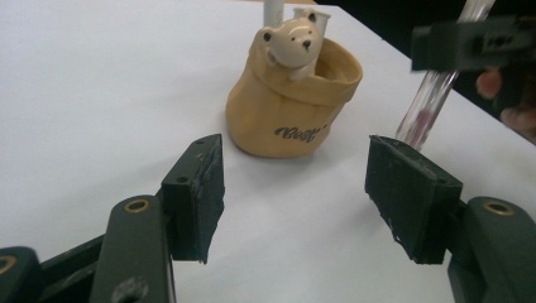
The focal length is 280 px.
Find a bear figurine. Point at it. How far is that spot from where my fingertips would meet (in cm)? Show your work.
Where the fingertips would meet: at (292, 156), depth ≈ 11.2 cm
Bear figurine: at (291, 41), depth ≈ 14.3 cm
Forward = object depth - fingertip depth = 14.3 - 11.2 = 3.1 cm
Right of the fingertips ≈ 0.2 cm
Down from the fingertips ≈ -6.0 cm
Straight-line distance = sqrt(forward^2 + right^2 + down^2) = sqrt(3.1^2 + 0.2^2 + (-6.0)^2) = 6.8 cm
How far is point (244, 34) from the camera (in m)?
0.35
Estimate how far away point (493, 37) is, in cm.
12.9
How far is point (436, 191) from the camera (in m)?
0.07
